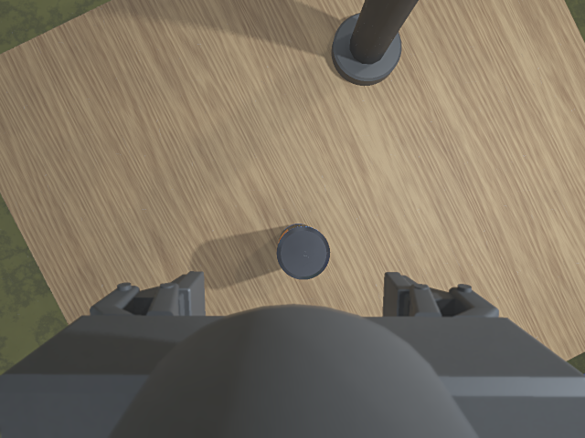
[INFO] camera range to the can at column 303, row 252: 352 millimetres
[INFO] point column 567, row 279 depth (from camera): 495 millimetres
[INFO] nearest to cam (point column 286, row 8|point column 17, row 230): point column 286, row 8
[INFO] point column 353, row 281 depth from viewpoint: 489 millimetres
[INFO] distance from camera to point column 104, row 198: 480 millimetres
